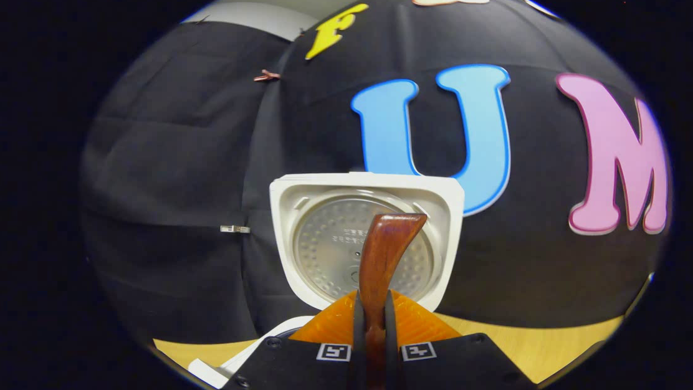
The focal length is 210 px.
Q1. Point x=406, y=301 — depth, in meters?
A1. Somewhere near 0.106 m.

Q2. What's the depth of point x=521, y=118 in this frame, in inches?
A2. That's 7.4 in.

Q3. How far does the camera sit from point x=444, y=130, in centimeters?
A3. Point x=444, y=130 sits about 27.1 cm away.

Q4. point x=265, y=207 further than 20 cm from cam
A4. yes

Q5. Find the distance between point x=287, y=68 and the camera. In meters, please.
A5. 0.618 m, roughly.

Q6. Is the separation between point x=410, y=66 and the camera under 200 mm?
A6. no

